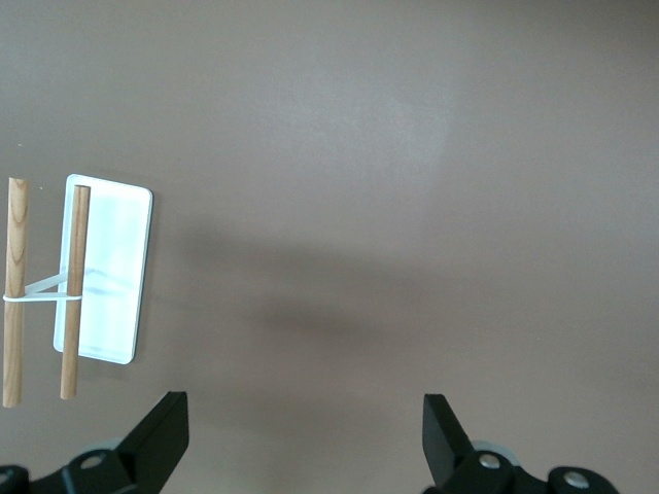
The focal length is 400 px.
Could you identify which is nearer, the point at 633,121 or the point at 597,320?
the point at 633,121

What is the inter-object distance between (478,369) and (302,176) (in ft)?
1.128

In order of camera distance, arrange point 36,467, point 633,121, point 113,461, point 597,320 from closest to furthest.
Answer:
point 113,461, point 633,121, point 597,320, point 36,467

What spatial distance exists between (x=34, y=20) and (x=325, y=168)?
0.382 meters

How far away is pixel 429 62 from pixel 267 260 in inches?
12.18

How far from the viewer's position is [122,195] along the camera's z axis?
0.495 m

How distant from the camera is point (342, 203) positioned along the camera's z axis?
1.626ft

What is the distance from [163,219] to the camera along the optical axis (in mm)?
504

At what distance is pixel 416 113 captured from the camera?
47.5cm

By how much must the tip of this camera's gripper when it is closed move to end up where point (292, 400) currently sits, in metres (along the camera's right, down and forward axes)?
(-0.044, 0.143, 0.381)

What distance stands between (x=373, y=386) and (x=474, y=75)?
0.412m

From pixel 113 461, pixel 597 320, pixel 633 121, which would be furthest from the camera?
pixel 597 320

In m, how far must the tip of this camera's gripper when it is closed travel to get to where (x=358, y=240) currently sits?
0.350

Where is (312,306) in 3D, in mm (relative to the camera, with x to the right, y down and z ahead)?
(-26, 71, 520)

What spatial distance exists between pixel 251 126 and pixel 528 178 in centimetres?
34.3

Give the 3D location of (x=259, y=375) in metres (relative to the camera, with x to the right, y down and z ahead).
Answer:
(-0.098, 0.168, 0.540)

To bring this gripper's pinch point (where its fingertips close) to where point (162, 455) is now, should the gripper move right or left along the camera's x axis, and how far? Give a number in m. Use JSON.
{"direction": "left", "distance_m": 0.045}

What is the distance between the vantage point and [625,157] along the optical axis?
478 millimetres

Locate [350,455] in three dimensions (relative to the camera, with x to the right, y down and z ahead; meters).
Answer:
(0.025, 0.287, 0.559)

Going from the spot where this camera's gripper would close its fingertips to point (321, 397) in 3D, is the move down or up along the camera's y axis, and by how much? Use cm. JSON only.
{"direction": "down", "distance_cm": 13.8}

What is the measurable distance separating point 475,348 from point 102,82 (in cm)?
57.4

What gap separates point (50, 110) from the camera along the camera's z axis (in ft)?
1.588

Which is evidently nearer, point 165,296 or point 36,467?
point 165,296

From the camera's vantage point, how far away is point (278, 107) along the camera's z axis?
477mm

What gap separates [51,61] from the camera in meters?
0.474

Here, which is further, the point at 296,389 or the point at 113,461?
the point at 296,389

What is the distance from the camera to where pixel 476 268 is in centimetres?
50.6
